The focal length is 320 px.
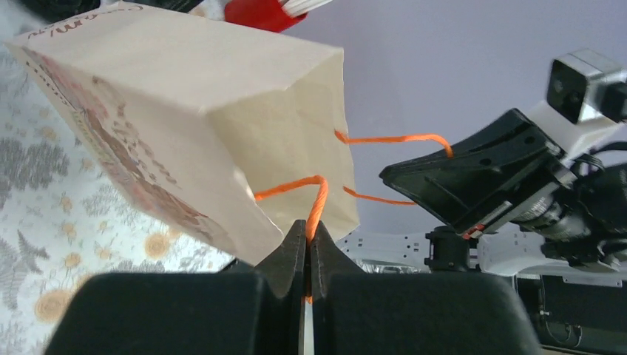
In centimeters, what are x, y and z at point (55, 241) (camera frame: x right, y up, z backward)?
(-34.5, -8.0, -41.8)

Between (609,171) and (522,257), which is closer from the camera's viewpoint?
(609,171)

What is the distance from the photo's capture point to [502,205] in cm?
25.5

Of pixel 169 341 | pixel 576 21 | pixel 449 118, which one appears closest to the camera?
pixel 169 341

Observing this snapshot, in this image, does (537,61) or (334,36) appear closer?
(537,61)

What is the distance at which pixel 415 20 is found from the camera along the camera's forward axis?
0.704 metres

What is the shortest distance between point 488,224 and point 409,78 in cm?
57.7

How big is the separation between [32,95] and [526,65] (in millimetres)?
843

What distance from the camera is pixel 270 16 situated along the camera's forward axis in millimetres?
642

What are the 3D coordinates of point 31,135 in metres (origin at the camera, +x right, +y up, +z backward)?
(-0.369, 0.059, -0.409)

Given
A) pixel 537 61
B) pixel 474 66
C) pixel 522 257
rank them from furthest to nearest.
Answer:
pixel 474 66 → pixel 537 61 → pixel 522 257

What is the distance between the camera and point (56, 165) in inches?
16.78

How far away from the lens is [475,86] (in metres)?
0.702

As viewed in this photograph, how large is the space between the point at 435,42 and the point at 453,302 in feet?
2.578

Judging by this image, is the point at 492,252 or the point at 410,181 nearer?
the point at 410,181

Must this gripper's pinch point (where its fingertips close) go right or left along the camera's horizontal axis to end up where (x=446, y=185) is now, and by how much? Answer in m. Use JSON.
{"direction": "right", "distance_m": 0.113}

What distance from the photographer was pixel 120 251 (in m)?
0.479

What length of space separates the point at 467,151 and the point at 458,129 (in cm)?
55.2

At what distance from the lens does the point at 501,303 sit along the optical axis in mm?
32

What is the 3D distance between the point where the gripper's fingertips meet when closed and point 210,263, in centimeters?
51.0

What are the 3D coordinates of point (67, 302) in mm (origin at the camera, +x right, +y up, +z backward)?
(-331, -162, -420)

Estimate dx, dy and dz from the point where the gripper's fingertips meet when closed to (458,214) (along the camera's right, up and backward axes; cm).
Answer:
(12.8, -1.1, -12.9)

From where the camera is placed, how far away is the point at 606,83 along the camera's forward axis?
8.27 inches

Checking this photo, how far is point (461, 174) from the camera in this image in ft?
0.847

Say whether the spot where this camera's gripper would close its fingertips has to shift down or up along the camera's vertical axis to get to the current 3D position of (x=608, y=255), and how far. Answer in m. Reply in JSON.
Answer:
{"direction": "down", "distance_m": 0.051}

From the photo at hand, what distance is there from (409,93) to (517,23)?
25.0cm

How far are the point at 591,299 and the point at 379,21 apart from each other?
0.888m
